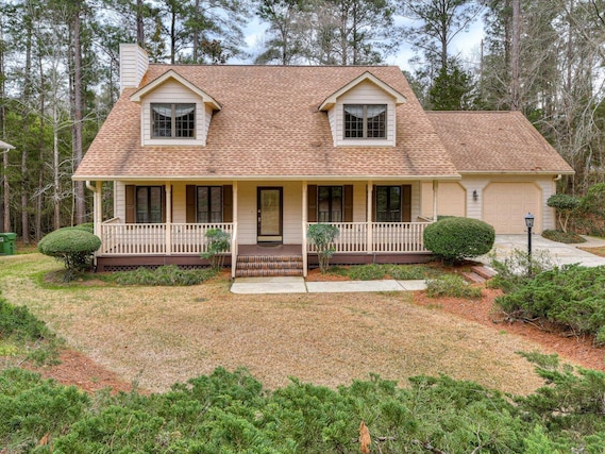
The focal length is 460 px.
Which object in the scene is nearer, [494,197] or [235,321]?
[235,321]

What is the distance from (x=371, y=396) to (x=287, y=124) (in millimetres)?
13064

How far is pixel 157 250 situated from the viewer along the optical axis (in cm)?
1357

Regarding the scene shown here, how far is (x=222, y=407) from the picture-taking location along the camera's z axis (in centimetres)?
349

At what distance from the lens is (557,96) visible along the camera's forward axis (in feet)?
85.1

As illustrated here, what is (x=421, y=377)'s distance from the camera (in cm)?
407

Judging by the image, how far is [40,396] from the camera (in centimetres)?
322

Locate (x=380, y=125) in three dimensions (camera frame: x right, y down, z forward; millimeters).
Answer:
(2513, -3266, 14961)

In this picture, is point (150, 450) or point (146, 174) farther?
point (146, 174)

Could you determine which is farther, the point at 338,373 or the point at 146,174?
the point at 146,174

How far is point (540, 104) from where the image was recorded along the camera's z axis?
30.3m

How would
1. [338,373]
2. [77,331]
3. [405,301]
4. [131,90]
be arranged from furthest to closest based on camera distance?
[131,90]
[405,301]
[77,331]
[338,373]

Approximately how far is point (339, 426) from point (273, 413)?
1.72 ft

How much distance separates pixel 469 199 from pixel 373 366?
14464 millimetres

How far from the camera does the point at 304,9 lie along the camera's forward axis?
26.6m

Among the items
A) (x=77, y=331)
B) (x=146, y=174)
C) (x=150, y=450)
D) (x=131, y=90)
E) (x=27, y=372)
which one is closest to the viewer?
(x=150, y=450)

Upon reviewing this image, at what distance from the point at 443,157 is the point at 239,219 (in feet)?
22.3

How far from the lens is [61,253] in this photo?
1221 cm

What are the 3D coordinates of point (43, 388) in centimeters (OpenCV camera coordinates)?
(-192, 119, 345)

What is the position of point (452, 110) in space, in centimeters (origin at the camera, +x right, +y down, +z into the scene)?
(870, -678, 2678)

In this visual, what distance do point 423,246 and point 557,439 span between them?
10958 millimetres

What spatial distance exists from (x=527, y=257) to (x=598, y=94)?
1678 centimetres

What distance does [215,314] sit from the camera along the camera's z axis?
9179 mm
